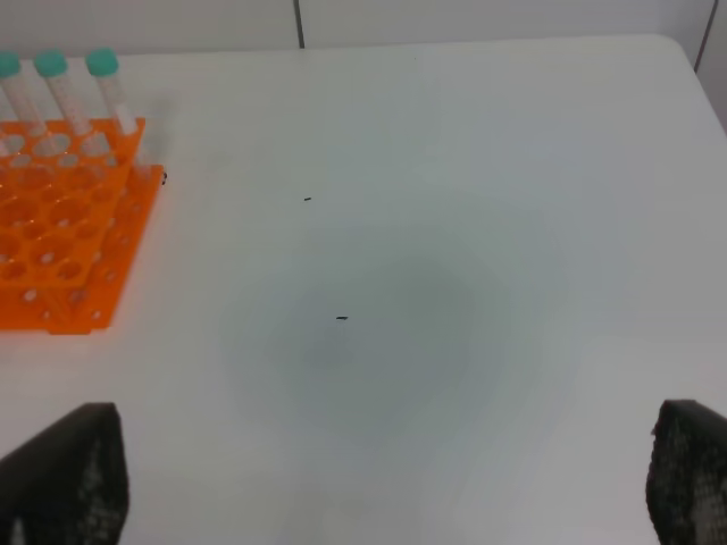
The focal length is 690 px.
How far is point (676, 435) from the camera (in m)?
0.11
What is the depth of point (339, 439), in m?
0.41
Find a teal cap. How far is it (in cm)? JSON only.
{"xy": [102, 63], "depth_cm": 47.4}
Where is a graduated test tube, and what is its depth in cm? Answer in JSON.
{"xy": [14, 84], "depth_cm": 48.8}
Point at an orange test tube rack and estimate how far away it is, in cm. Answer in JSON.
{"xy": [74, 209], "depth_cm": 48.4}
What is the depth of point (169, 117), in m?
0.63
